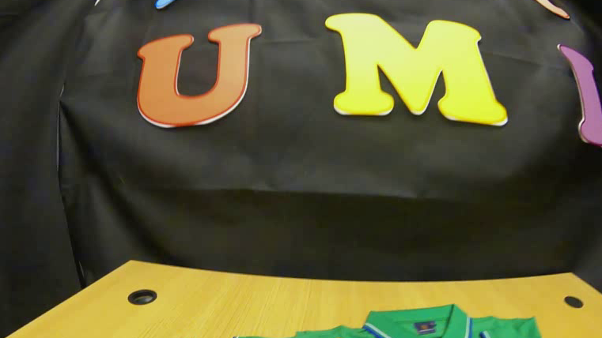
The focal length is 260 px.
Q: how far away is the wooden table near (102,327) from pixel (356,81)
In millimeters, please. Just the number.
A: 612
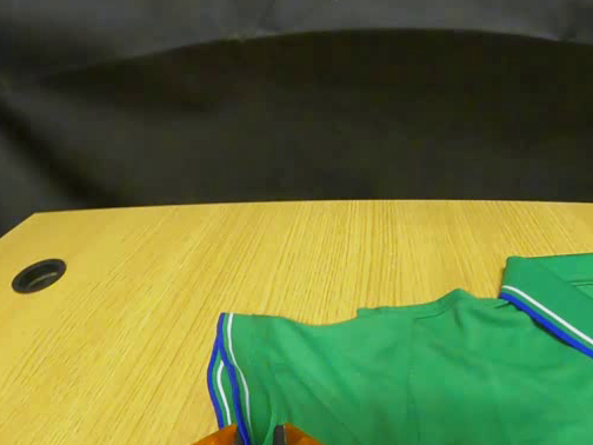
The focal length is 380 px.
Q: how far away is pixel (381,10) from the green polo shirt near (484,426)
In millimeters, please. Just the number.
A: 333
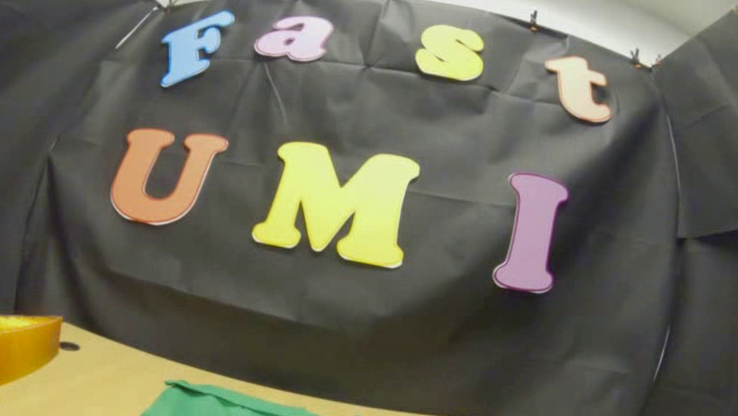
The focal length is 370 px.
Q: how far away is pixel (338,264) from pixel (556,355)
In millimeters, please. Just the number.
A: 568
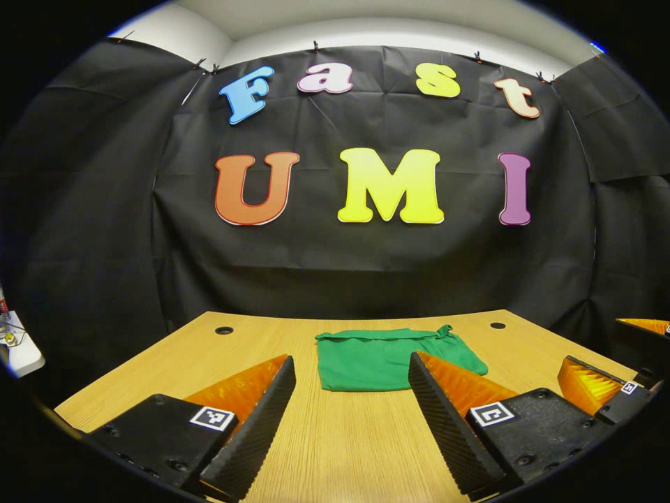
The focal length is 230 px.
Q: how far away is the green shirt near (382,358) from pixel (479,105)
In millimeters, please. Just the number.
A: 966
